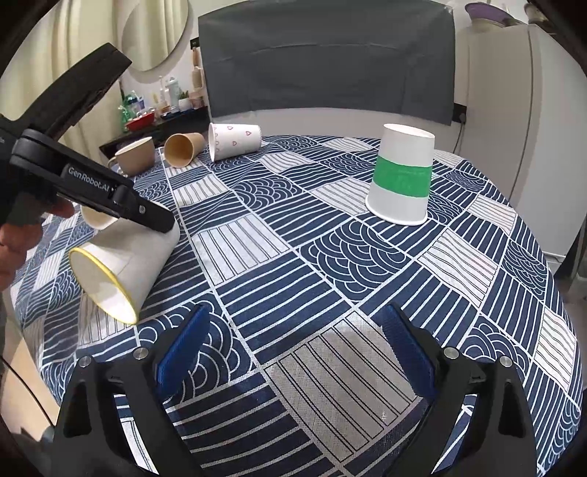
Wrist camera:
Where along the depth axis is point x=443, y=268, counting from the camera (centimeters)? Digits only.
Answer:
16.5
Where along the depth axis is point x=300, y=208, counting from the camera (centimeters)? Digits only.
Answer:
24.6
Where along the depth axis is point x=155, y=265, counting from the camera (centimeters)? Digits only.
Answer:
15.5
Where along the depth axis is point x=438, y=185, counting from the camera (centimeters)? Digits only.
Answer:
28.4
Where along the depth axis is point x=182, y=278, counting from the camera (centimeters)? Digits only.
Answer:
17.8
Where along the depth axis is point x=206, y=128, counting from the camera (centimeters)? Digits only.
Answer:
101.9
